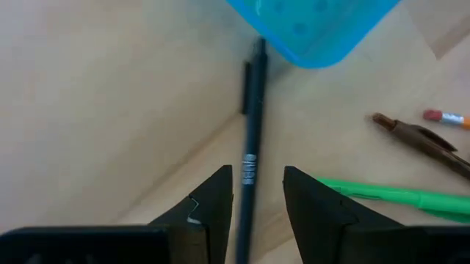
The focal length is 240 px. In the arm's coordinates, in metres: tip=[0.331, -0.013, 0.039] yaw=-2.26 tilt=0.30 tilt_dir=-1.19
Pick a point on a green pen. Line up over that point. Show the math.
Green pen: at (382, 197)
Spot straight below the gripper: (244, 159)
Gap right in the picture ~ 0.089 m
Gap up in the picture ~ -0.026 m
Picture right, in the arm's axes = (cos(yaw), sin(yaw)) = (cos(-2.26), sin(-2.26)) = (-0.636, -0.772)
Picture up, in the arm's axes = (-sin(yaw), cos(yaw)) = (0.772, -0.636)
Move = gap right * picture right + gap up * picture up = 0.089 * (-0.636, -0.772) + (-0.026) * (0.772, -0.636) = (-0.077, -0.052) m
Goal = tip + move = (0.331, -0.013) + (-0.077, -0.052) = (0.254, -0.065) m
Length of the move = sqrt((-0.077)**2 + (-0.052)**2) = 0.093 m
Lined up already (within 0.02 m)? 0.093 >= 0.02, so no
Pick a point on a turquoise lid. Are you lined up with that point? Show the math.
Turquoise lid: at (316, 26)
Spot straight below the gripper: (244, 159)
Gap right in the picture ~ 0.043 m
Gap up in the picture ~ 0.080 m
Picture right, in the arm's axes = (cos(yaw), sin(yaw)) = (cos(-2.26), sin(-2.26)) = (-0.636, -0.772)
Picture up, in the arm's axes = (-sin(yaw), cos(yaw)) = (0.772, -0.636)
Move = gap right * picture right + gap up * picture up = 0.043 * (-0.636, -0.772) + 0.080 * (0.772, -0.636) = (0.034, -0.084) m
Goal = tip + move = (0.331, -0.013) + (0.034, -0.084) = (0.365, -0.097) m
Length of the move = sqrt(0.034**2 + (-0.084)**2) = 0.091 m
Lined up (within 0.02 m)? 0.091 >= 0.02, so no
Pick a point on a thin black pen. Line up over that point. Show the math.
Thin black pen: at (252, 139)
Spot straight below the gripper: (244, 159)
Gap right in the picture ~ 0.004 m
Gap up in the picture ~ 0.012 m
Picture right, in the arm's axes = (cos(yaw), sin(yaw)) = (cos(-2.26), sin(-2.26)) = (-0.636, -0.772)
Picture up, in the arm's axes = (-sin(yaw), cos(yaw)) = (0.772, -0.636)
Move = gap right * picture right + gap up * picture up = 0.004 * (-0.636, -0.772) + 0.012 * (0.772, -0.636) = (0.007, -0.011) m
Goal = tip + move = (0.331, -0.013) + (0.007, -0.011) = (0.338, -0.024) m
Length of the move = sqrt(0.007**2 + (-0.011)**2) = 0.013 m
Lined up already (within 0.02 m)? 0.013 < 0.02, so yes
